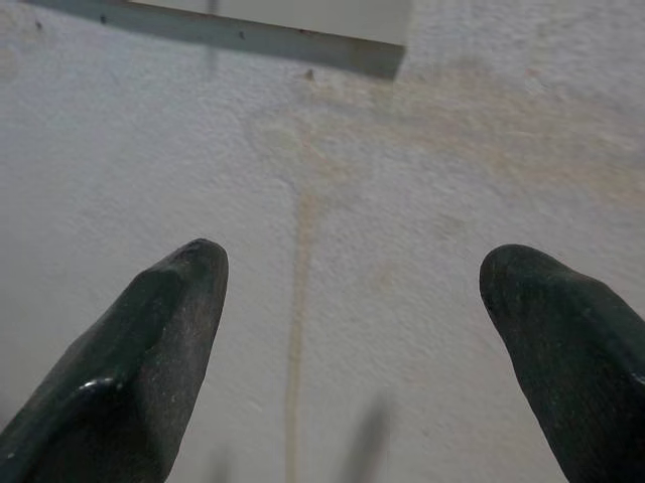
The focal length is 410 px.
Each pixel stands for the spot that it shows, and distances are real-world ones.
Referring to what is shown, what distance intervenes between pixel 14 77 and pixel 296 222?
18.7cm

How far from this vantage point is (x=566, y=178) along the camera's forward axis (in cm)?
12.3

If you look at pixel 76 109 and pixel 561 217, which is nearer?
pixel 561 217

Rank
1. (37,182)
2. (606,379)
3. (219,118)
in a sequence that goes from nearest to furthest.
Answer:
(606,379)
(219,118)
(37,182)

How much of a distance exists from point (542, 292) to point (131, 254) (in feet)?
0.74

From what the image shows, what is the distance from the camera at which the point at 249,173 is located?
0.580ft

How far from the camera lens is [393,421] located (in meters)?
0.20

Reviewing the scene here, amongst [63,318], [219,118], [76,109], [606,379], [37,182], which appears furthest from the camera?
[63,318]

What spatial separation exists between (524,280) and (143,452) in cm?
7.6

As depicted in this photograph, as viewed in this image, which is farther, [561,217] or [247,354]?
[247,354]

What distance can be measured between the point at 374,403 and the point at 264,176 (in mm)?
119

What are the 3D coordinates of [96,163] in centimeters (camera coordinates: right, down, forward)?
(-12.4, -4.0, 22.2)

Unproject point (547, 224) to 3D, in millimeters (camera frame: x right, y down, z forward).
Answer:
(72, -4, 130)

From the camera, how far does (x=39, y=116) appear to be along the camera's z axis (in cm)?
22.9

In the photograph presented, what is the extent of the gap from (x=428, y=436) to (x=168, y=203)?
0.555 ft

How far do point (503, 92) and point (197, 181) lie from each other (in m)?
0.14

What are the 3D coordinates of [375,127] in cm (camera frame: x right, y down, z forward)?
(1.8, -3.8, 14.3)

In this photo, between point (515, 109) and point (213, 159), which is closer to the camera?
point (515, 109)

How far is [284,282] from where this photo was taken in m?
0.19

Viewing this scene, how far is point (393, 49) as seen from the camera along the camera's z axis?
130mm

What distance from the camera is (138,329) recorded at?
6.2cm

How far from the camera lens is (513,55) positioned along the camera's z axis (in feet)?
0.38

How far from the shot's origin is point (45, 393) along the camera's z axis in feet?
0.18
